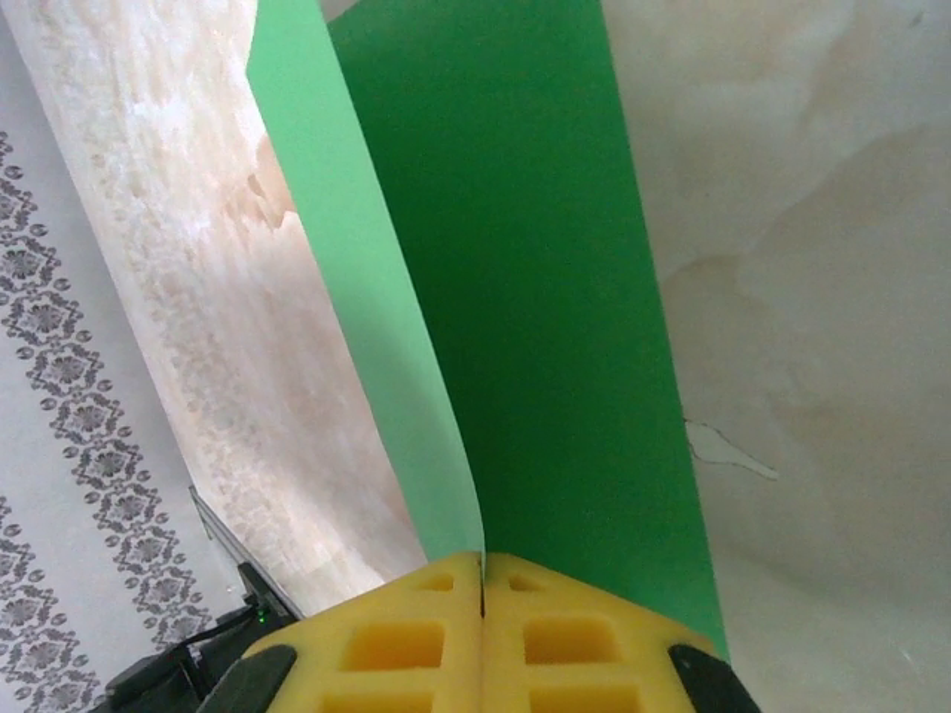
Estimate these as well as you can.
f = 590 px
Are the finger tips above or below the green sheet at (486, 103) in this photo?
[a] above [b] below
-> b
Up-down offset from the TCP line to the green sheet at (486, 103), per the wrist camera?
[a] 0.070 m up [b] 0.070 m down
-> a
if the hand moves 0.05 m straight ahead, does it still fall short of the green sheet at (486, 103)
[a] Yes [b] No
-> b
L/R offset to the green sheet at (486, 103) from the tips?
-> 0.001 m to the right
